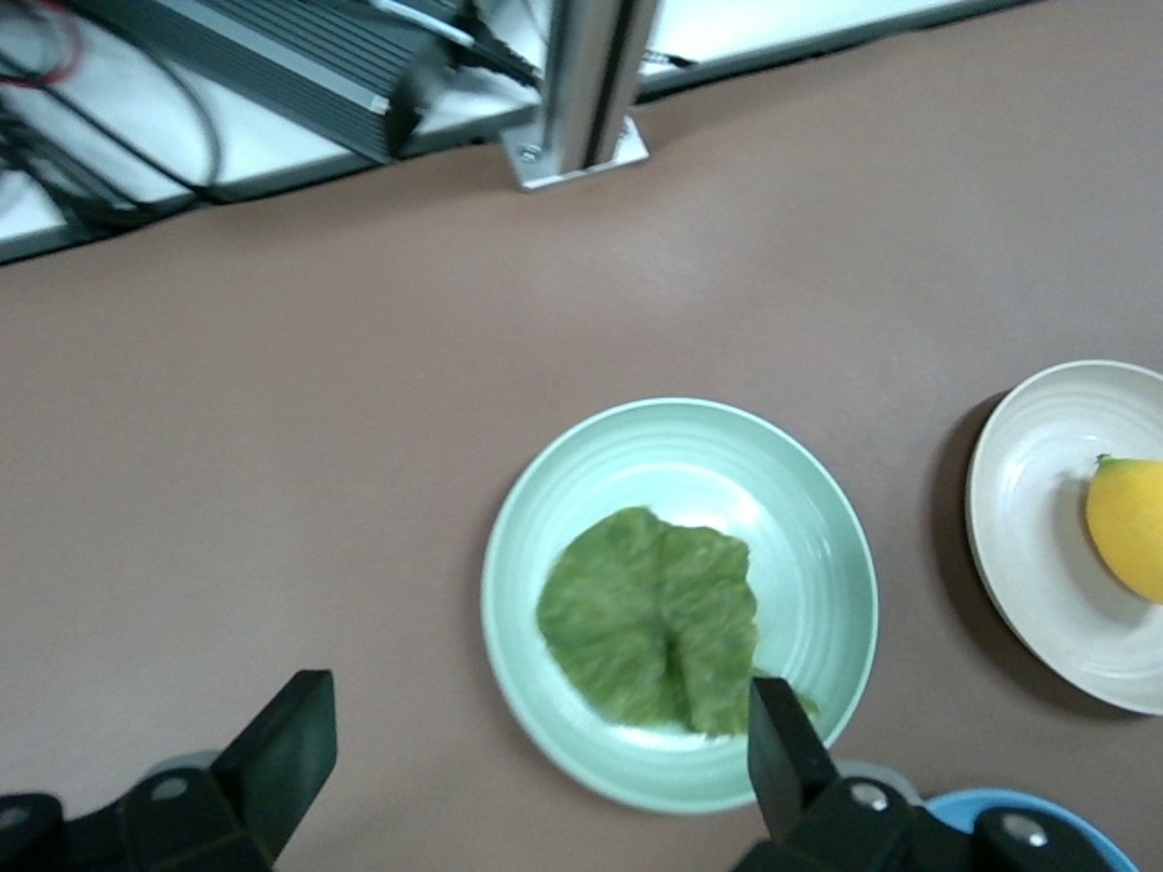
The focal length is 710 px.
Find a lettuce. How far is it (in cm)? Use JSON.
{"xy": [646, 620], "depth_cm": 34.7}
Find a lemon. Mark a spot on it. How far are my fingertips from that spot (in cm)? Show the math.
Where the fingertips would meet: at (542, 710), depth ≈ 16.4 cm
Lemon: at (1131, 524), depth ≈ 38.3 cm
Ahead = object depth − fingertip depth = 38.3 − 16.4 = 21.9 cm
Right of the fingertips ≈ 30.9 cm
Down from the fingertips ≈ -1.8 cm
Straight-line distance = √(ahead² + right² + down²) = √(21.9² + 30.9² + (-1.8)²) = 37.9 cm
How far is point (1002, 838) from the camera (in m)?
0.094
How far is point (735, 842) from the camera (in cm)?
34.8
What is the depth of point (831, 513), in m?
0.373
